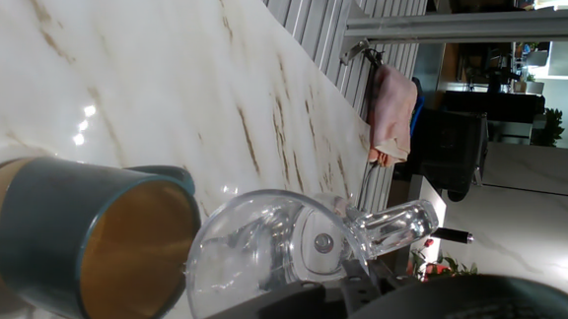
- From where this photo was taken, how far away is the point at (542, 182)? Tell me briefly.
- It's about 296 cm away.
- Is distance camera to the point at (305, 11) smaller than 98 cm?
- Yes.
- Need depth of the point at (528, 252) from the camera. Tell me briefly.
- The camera is 285 cm from the point at (528, 252).
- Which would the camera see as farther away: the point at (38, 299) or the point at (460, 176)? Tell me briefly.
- Probably the point at (460, 176).
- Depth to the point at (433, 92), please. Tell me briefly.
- Roughly 425 cm.
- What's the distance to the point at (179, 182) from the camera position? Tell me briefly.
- Around 24 cm.
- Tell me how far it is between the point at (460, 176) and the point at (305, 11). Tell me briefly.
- 223 cm
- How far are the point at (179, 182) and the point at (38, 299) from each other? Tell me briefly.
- The distance is about 9 cm.
